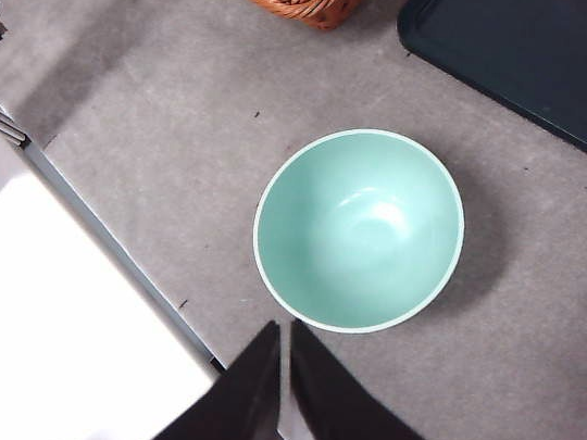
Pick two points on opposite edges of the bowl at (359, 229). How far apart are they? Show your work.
Physical size ~ 12.2 cm
Opposite edges: (252, 231), (464, 231)
Size in the image = 464 - 252 = 212 px
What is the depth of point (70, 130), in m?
0.459
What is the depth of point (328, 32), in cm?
39.0
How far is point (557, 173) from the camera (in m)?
0.299
